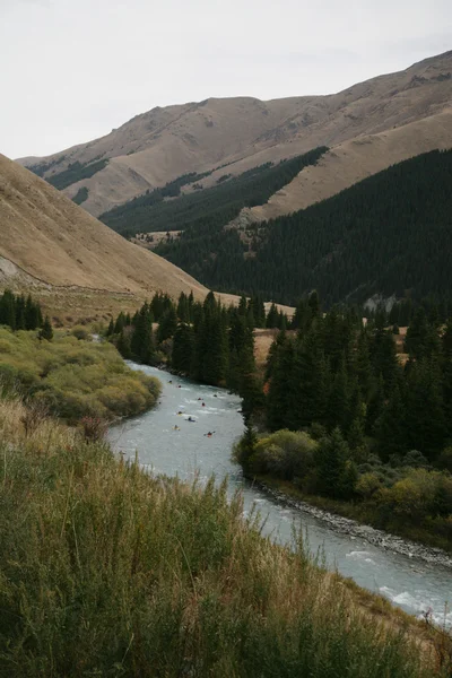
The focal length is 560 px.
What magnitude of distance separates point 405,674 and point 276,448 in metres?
35.1

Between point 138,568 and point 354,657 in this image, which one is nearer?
point 354,657

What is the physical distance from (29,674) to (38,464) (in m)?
4.19

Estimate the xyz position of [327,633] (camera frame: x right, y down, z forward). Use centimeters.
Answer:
(93, 272, 514)

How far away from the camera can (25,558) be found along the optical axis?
234 inches

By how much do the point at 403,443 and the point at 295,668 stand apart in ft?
128

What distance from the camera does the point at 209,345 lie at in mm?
77938

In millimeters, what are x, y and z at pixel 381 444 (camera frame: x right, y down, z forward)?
(11965, 8136, 42812)

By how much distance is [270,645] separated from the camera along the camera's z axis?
508 cm

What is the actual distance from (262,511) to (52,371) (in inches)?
1157

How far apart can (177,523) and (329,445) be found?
31495mm

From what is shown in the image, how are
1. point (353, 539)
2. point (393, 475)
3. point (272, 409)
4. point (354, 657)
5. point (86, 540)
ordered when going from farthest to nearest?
point (272, 409) → point (393, 475) → point (353, 539) → point (86, 540) → point (354, 657)

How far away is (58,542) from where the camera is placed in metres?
6.11

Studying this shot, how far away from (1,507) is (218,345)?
7038cm

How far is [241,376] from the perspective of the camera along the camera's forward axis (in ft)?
196

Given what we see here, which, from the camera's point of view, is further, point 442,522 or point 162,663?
point 442,522

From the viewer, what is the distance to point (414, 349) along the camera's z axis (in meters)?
68.3

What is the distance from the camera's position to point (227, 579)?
21.0 feet

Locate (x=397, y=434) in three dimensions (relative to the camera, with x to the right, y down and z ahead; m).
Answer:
(12.91, 7.20, 41.94)

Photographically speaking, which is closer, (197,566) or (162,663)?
(162,663)

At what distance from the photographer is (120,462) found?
29.1 feet

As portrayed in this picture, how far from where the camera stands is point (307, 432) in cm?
4506

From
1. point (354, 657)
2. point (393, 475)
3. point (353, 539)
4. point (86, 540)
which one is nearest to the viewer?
point (354, 657)
